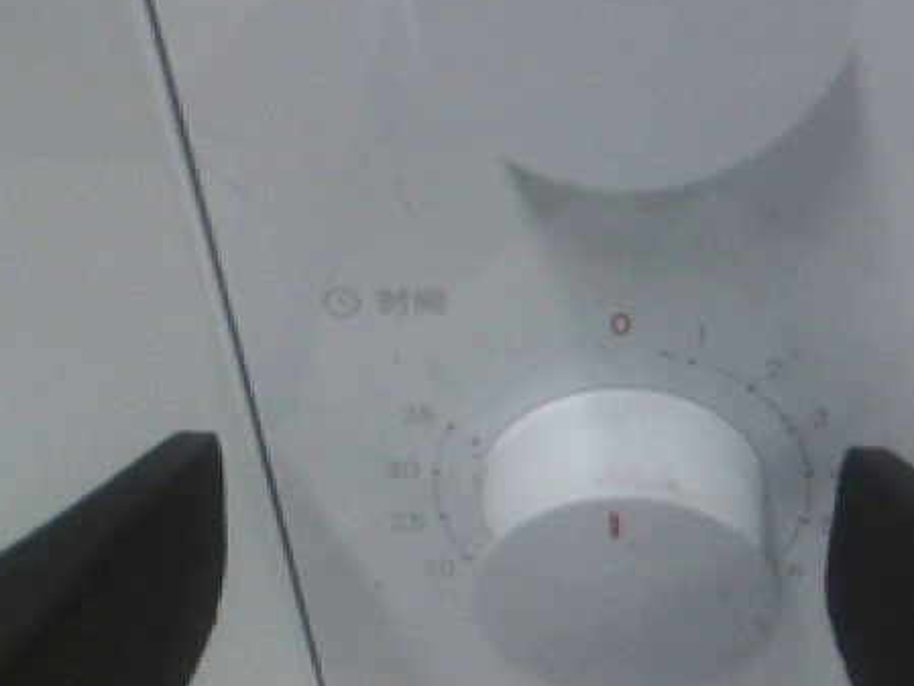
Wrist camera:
**lateral offset of the timer knob near (625, 573) from the gripper fingers?**
right by 1.0 cm

**Tell me the distance from the viewpoint to the timer knob near (625, 573).
Options: 11.7 cm | 6.0 cm**
11.7 cm

